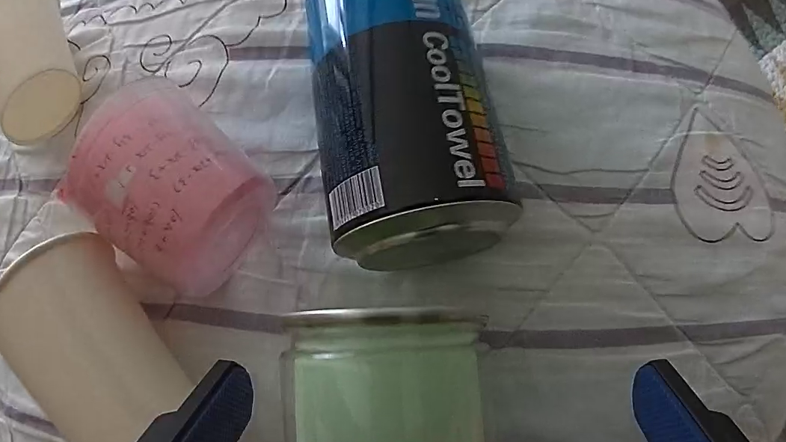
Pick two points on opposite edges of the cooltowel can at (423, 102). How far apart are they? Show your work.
Real size ≈ 5.7 cm
Endpoints: (315, 119), (488, 92)
Size in pixels = √((488 - 315)² + (119 - 92)²) = 175 px
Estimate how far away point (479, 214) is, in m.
0.132
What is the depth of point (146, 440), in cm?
7.0
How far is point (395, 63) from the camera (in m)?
0.133
